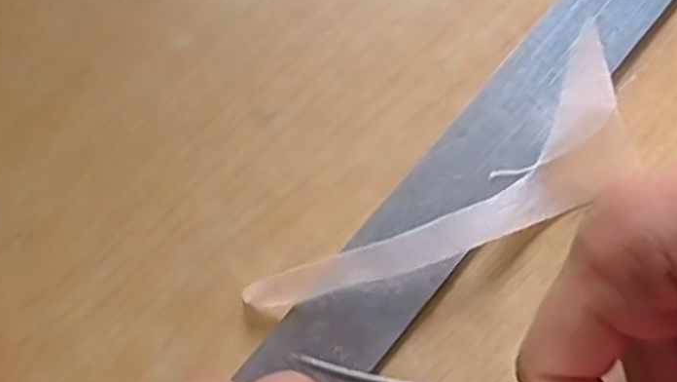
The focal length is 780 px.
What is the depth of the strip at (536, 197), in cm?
22.4
